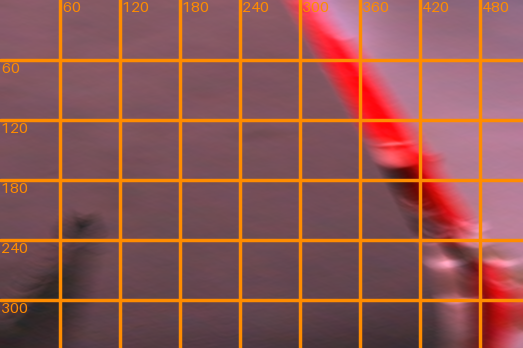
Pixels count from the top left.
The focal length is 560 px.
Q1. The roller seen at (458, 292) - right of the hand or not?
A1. Yes.

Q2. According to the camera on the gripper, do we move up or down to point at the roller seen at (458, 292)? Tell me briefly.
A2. It's down.

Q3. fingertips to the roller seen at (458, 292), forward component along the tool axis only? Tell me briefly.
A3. Roughly 19.3 cm ahead of the tips.

